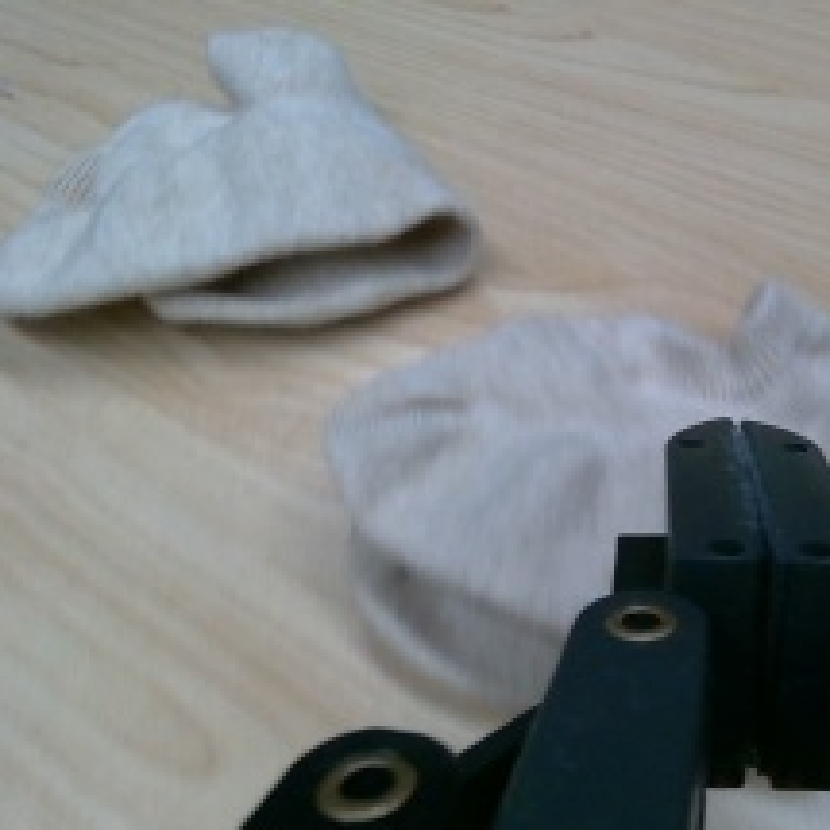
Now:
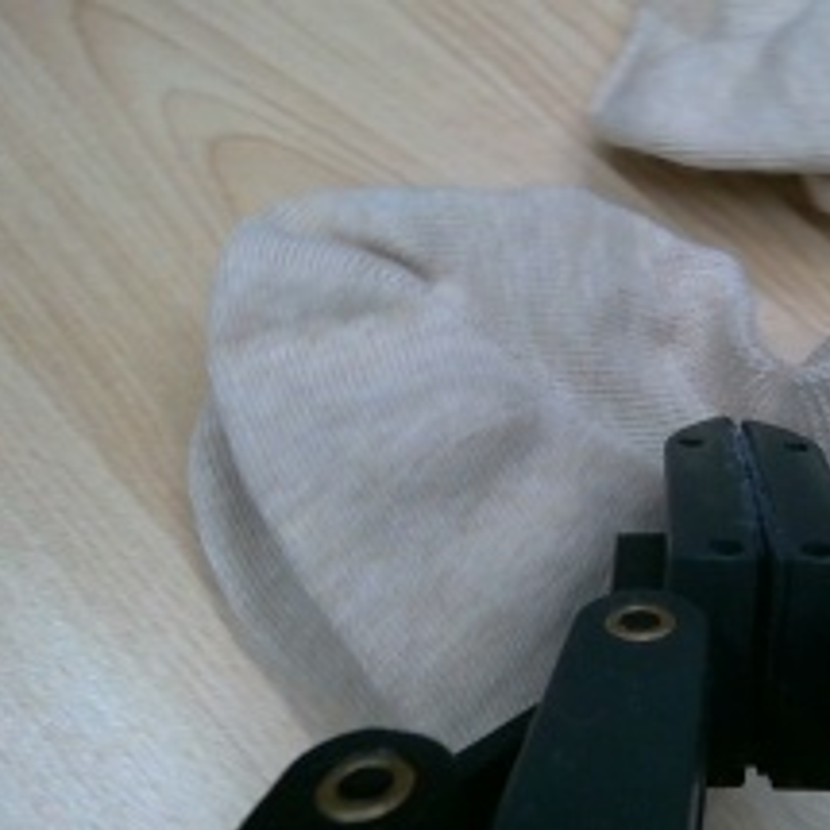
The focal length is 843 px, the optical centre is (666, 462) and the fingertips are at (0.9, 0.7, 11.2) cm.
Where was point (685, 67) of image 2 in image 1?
[24, 242]
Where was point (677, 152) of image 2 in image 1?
[17, 307]
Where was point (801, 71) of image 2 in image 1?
[106, 224]
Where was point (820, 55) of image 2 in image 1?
[123, 209]
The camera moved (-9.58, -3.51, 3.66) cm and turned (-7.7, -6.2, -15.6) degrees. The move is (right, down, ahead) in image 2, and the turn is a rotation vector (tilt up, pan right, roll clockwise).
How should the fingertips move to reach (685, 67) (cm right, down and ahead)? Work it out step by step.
Same point in image 1: (24, 242)
Lens distortion: small
Corrected for the turn = (24, 242) rotated by (7.7, 6.2, 15.6) degrees = (220, -17)
Parallax in x = 220 - 685 = -465 px
Pixels from centre = 220 - 666 = -446 px
Depth = (focal length * move right - pixels from centre * move ahead) / parallax = (843 * (-9.58) - (-446) * 3.66) / (-465) = (-8075.94 - (-1632.36)) / (-465) = -6443.58 / (-465) = 13.9 cm
Right of the camera = (x - centre x) * depth / focal length = (685 - 666) * 13.9 / 843 = 0.3 cm
Down from the camera = (y - centre y) * depth / focal length = (67 - 462) * 13.9 / 843 = -6.5 cm
From the fingertips = (right, down, depth) - fingertips = (0.3, -6.5, 13.9) - (0.9, 0.7, 11.2) = (-0.6, -7.2, 2.7) cm
Between the fingers? no
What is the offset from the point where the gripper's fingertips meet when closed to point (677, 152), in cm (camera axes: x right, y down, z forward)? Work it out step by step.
Same point in image 1: (17, 307)
Lens distortion: small
Corrected for the turn = (17, 307) rotated by (7.7, 6.2, 15.6) degrees = (202, 48)
Parallax in x = 202 - 677 = -475 px
Pixels from centre = 202 - 666 = -464 px
Depth = (focal length * move right - pixels from centre * move ahead) / parallax = (843 * (-9.58) - (-464) * 3.66) / (-475) = (-8075.94 - (-1698.24)) / (-475) = -6377.7 / (-475) = 13.4 cm
Right of the camera = (x - centre x) * depth / focal length = (677 - 666) * 13.4 / 843 = 0.2 cm
Down from the camera = (y - centre y) * depth / focal length = (152 - 462) * 13.4 / 843 = -4.9 cm
From the fingertips = (right, down, depth) - fingertips = (0.2, -4.9, 13.4) - (0.9, 0.7, 11.2) = (-0.7, -5.6, 2.2) cm
Between the fingers? no
